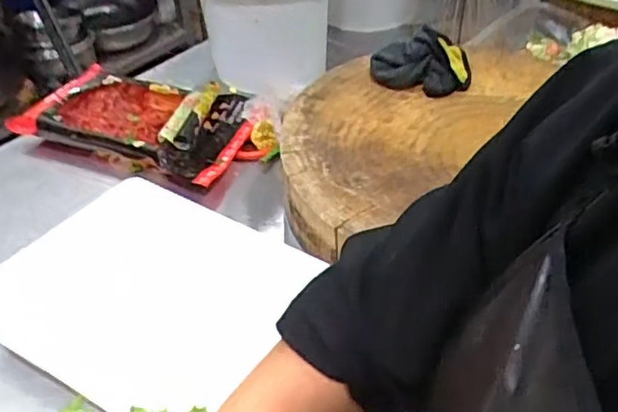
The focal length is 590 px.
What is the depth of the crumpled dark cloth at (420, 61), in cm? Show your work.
Opposite edges: (369, 65), (469, 65)
True size ~ 12.6 cm
Size in the image = 469 - 369 = 100 px
Distance = focal length * true size / size in the image = 590 * 12.6 / 100 = 74.3 cm
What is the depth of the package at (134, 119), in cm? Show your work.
Opposite edges: (48, 94), (262, 155)
True size ~ 31.2 cm
Size in the image = sqrt((262 - 48)**2 + (155 - 94)**2) = 223 px
Distance = focal length * true size / size in the image = 590 * 31.2 / 223 = 82.5 cm
